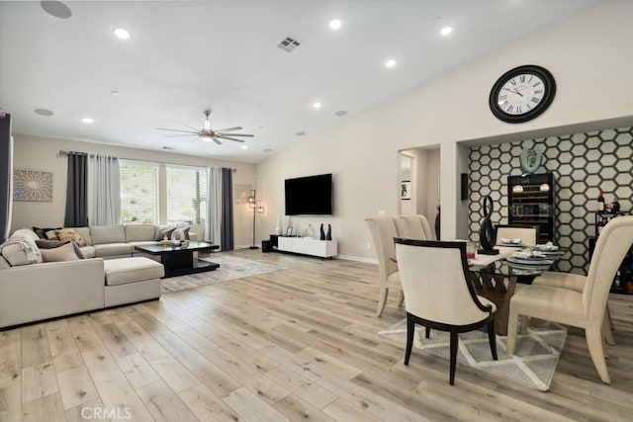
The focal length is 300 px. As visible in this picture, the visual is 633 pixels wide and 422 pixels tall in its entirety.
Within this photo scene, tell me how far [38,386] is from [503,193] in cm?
633

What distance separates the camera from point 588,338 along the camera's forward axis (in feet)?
6.55

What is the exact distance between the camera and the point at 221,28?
11.3ft

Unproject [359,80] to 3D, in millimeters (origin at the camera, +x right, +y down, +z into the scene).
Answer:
(732, -2223, 5027)

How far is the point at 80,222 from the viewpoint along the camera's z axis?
20.5 ft

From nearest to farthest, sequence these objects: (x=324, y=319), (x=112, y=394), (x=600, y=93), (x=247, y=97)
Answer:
(x=112, y=394), (x=324, y=319), (x=600, y=93), (x=247, y=97)

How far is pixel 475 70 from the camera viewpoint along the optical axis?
4836mm

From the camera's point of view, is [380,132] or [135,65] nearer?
[135,65]

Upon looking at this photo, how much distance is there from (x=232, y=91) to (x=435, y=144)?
12.1 ft

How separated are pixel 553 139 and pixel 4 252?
735 cm

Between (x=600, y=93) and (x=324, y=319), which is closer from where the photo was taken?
(x=324, y=319)

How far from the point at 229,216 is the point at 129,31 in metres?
5.73

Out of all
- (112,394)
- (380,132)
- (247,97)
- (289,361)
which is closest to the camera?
(112,394)

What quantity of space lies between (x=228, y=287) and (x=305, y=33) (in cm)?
366

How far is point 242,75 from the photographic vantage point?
14.7 ft

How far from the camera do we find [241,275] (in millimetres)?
5223

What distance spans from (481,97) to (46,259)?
6.32m

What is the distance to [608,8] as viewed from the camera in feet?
12.4

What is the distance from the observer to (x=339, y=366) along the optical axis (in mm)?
2195

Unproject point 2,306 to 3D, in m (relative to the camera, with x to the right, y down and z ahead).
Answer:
(-3.03, 0.93, 2.85)

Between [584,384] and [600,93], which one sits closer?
[584,384]

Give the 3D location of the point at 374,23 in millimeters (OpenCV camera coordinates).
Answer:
(720, -2338, 3674)

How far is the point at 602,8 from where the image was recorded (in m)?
3.81
